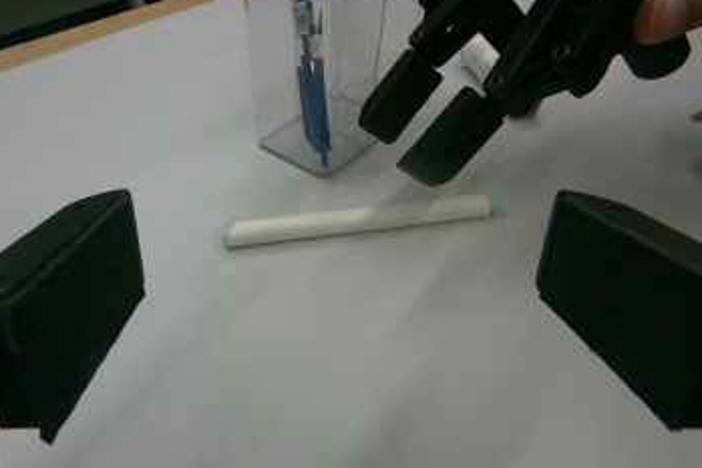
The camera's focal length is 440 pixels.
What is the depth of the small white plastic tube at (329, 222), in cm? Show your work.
Actual size ≈ 14.8 cm
Edge pixels: (223, 236), (501, 202)
Size in pixels = √((501 − 223)² + (236 − 202)²) = 280 px
Depth = focal length × actual size ÷ size in pixels = 440 × 14.8 ÷ 280 = 23.3 cm
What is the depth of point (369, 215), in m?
0.226
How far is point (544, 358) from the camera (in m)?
0.181
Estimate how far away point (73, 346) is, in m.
0.072
